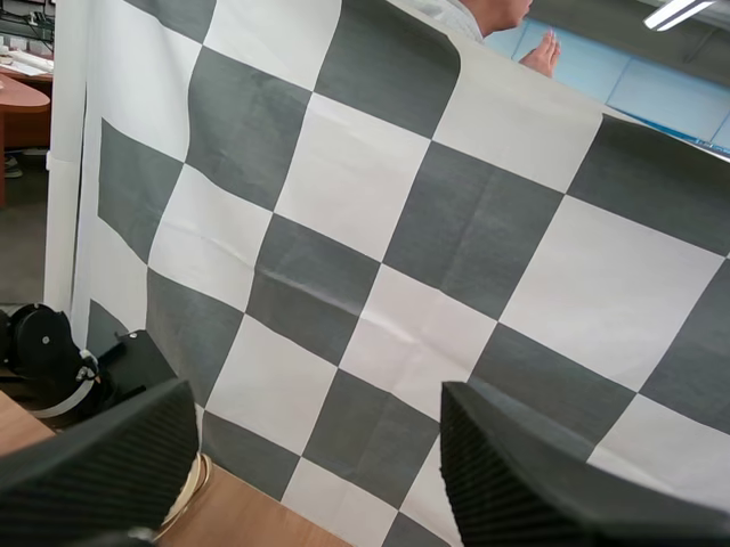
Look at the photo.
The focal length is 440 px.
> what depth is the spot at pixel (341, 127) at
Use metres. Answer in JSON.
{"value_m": 0.529}
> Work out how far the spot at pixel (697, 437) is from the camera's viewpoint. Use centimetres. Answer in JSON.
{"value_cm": 44.5}
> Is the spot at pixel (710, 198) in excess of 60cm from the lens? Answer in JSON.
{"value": false}
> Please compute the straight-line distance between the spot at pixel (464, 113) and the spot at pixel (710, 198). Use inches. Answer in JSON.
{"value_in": 9.9}
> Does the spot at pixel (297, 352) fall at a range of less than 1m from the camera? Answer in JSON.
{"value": true}
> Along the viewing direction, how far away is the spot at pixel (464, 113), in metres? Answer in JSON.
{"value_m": 0.484}
